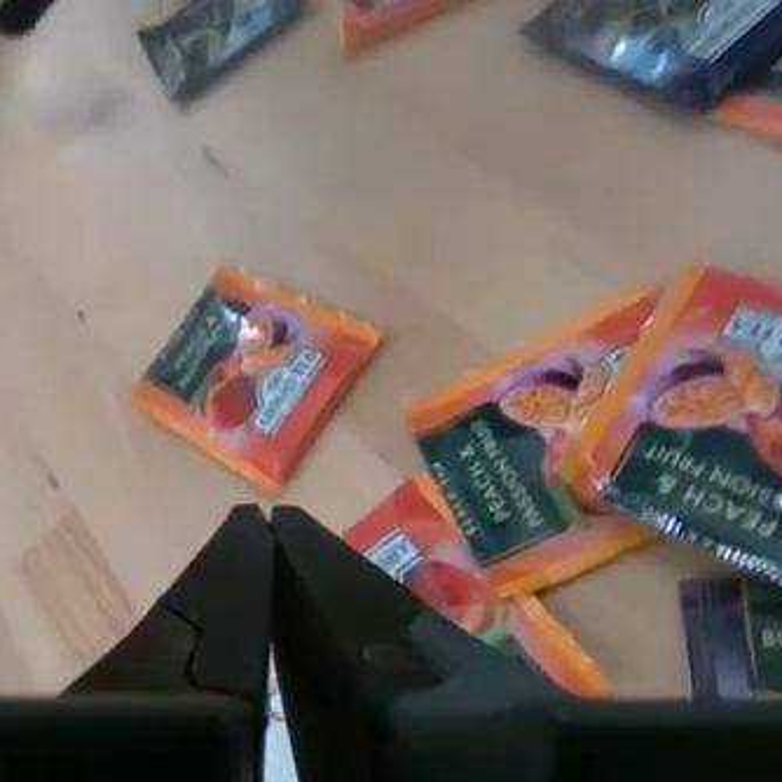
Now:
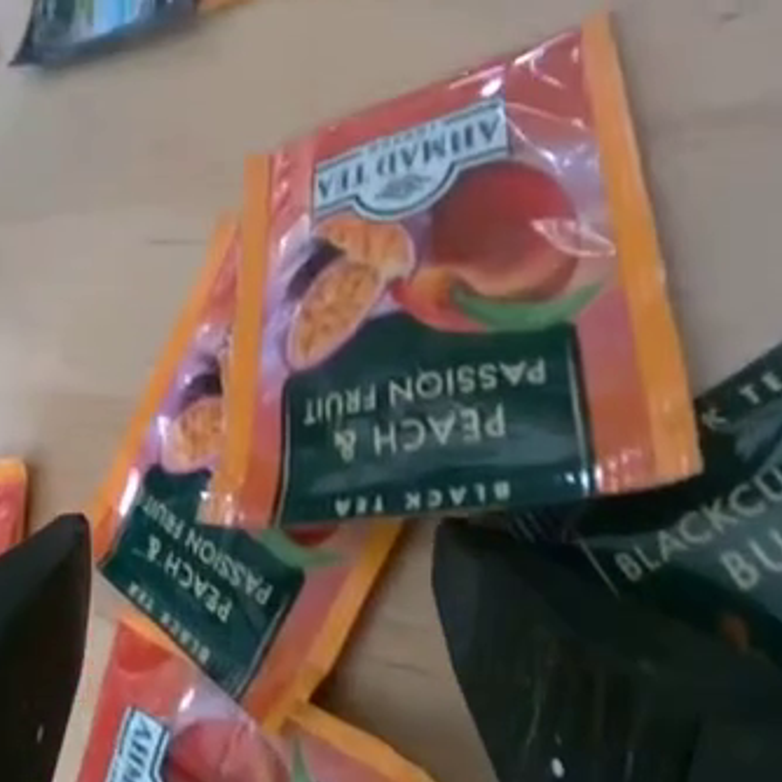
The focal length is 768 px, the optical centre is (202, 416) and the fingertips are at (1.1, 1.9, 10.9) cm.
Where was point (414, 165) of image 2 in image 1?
out of view
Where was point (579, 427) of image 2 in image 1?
out of view
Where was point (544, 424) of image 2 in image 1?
out of view
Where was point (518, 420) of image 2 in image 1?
[780, 534]
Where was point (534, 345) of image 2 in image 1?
out of view
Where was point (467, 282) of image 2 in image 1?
out of view
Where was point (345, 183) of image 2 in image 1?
[754, 332]
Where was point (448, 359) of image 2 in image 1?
[760, 478]
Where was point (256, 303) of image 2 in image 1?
[644, 361]
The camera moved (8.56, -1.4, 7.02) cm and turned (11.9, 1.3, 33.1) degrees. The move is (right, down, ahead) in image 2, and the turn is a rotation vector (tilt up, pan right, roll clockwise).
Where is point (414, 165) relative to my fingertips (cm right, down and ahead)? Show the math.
In image 1: out of view, so can't triangulate
Estimated depth ≈ 12.0 cm
Right of the camera = (x − centre x) × depth ÷ focal length = (414 − 202) × 12.0 ÷ 768 = 3.3 cm
Down from the camera = (y − centre y) × depth ÷ focal length = (165 − 416) × 12.0 ÷ 768 = -3.9 cm
From the fingertips = (right, down, depth) − fingertips = (3.3, -3.9, 12.0) − (1.1, 1.9, 10.9) = (2.2, -5.8, 1.1) cm
Between the fingers? no
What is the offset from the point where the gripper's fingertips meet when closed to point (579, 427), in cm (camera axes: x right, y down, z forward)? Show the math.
In image 1: out of view, so can't triangulate
Estimated depth ≈ 9.1 cm
Right of the camera = (x − centre x) × depth ÷ focal length = (579 − 202) × 9.1 ÷ 768 = 4.5 cm
Down from the camera = (y − centre y) × depth ÷ focal length = (427 − 416) × 9.1 ÷ 768 = 0.1 cm
From the fingertips = (right, down, depth) − fingertips = (4.5, 0.1, 9.1) − (1.1, 1.9, 10.9) = (3.4, -1.8, -1.8) cm
Between the fingers? no
